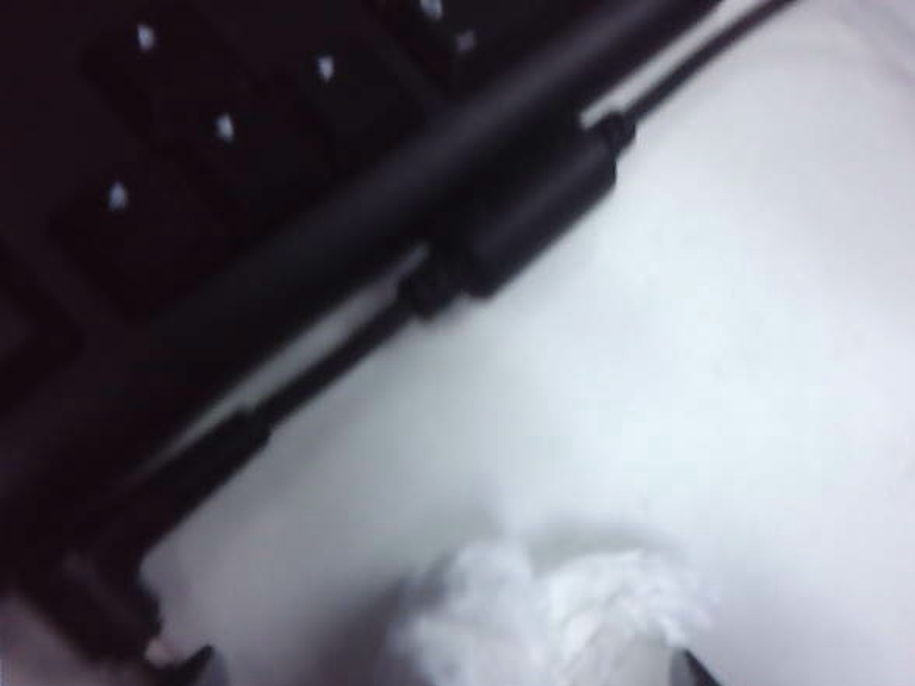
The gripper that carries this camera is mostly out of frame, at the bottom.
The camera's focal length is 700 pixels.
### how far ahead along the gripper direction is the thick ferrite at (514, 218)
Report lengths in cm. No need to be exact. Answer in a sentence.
Looking down the gripper's axis, the fingertips are behind the thick ferrite at (514, 218) by 5 cm.

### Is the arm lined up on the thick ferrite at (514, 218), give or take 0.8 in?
no

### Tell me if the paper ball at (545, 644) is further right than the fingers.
yes

